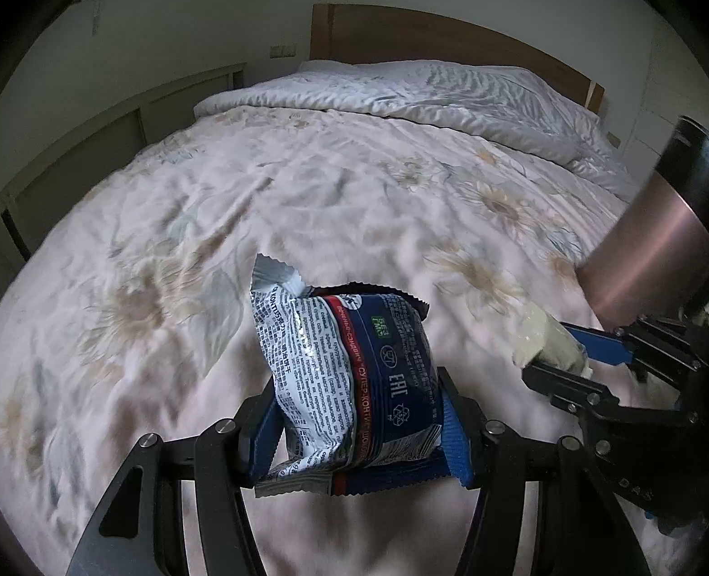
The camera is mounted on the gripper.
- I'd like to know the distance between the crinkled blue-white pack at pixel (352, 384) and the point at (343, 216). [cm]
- About 18.2 centimeters.
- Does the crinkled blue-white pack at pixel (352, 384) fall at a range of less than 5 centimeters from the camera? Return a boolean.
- False
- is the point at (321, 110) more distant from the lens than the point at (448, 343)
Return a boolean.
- True
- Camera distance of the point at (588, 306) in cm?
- About 19.0 centimeters.
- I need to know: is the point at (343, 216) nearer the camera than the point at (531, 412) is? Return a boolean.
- False
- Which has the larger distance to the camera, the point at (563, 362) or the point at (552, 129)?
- The point at (552, 129).
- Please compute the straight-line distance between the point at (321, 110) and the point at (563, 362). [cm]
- About 64.2 centimeters.
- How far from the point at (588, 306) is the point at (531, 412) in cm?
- About 13.7 centimeters.
